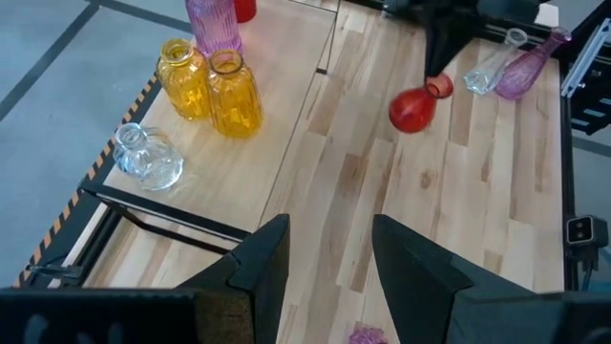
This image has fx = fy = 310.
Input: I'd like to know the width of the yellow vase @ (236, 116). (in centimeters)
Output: I'd estimate 5.0cm.
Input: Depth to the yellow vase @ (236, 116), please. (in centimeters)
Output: 37.2cm, roughly.
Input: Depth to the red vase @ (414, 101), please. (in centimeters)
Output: The camera is 44.9cm from the red vase @ (414, 101).
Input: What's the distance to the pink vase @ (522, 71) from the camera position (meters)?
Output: 0.607m or so.
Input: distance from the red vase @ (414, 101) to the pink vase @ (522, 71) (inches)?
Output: They're about 13.0in apart.
